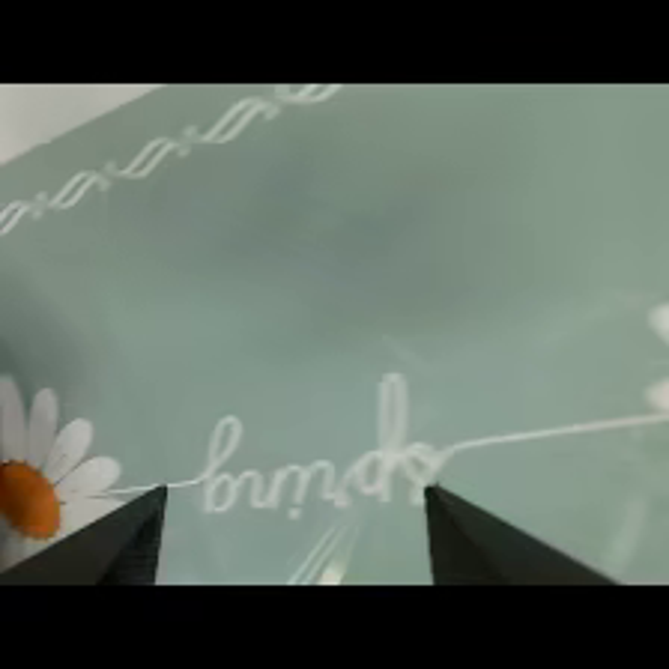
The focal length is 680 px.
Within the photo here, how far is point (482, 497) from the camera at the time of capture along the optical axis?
0.227 metres

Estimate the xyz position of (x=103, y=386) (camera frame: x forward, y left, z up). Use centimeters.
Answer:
(28.0, 7.7, -0.6)

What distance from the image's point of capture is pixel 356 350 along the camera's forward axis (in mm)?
229

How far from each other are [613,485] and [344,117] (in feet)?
0.454

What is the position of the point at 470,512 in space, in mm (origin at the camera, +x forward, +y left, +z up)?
(172, -45, -35)

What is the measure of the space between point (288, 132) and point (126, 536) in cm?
13.3

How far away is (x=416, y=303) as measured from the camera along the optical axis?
216mm

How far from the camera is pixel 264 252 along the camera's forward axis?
0.233 meters

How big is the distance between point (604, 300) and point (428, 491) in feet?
0.241

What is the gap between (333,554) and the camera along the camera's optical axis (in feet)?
0.852

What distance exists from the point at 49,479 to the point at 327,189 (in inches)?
7.32

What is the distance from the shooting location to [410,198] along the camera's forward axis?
0.207 m

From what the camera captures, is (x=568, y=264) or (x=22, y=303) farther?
(x=22, y=303)

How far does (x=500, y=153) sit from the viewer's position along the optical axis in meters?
0.193

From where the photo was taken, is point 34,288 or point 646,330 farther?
point 34,288

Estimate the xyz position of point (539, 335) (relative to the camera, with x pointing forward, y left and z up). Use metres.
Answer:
(0.204, -0.074, 0.011)

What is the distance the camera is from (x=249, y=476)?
26.4 cm

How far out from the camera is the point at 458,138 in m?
0.197

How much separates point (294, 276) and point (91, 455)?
12.8 cm

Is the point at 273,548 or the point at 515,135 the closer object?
the point at 515,135

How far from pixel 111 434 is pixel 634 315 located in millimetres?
200
